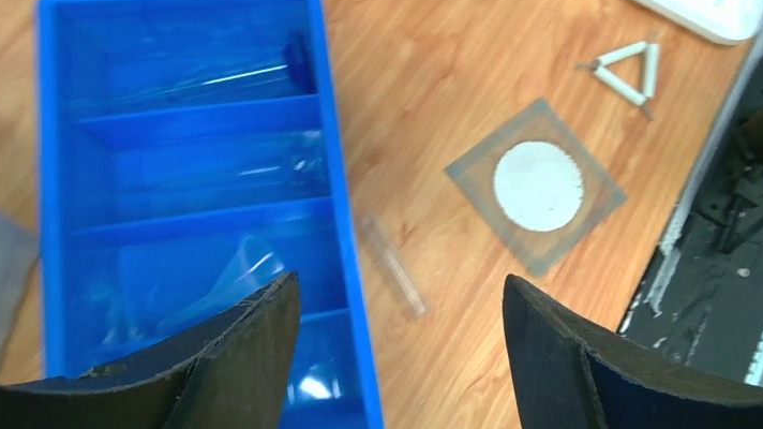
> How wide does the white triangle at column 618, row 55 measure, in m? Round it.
About 0.05 meters.
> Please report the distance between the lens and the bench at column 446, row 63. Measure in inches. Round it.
It's roughly 17 inches from the lens.
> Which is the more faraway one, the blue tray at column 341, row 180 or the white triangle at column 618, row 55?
Looks like the white triangle.
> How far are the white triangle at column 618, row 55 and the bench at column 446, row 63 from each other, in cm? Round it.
About 17 centimeters apart.
